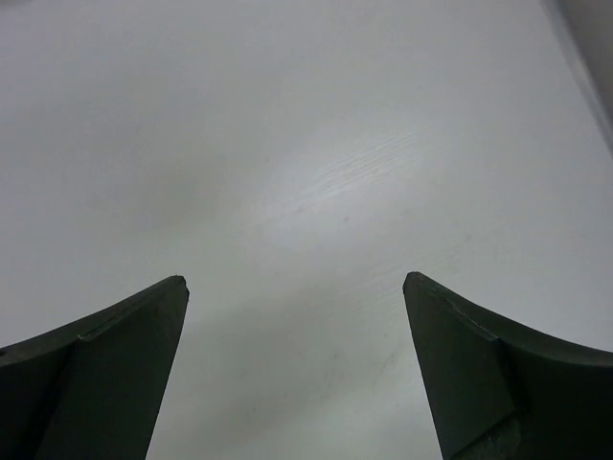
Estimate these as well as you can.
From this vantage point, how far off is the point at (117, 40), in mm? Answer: 374
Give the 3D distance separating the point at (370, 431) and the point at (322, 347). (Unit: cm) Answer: 9.5
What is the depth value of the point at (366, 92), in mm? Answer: 384
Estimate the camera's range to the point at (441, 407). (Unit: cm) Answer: 11.0
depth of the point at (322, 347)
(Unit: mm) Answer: 368
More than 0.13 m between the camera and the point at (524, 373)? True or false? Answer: False
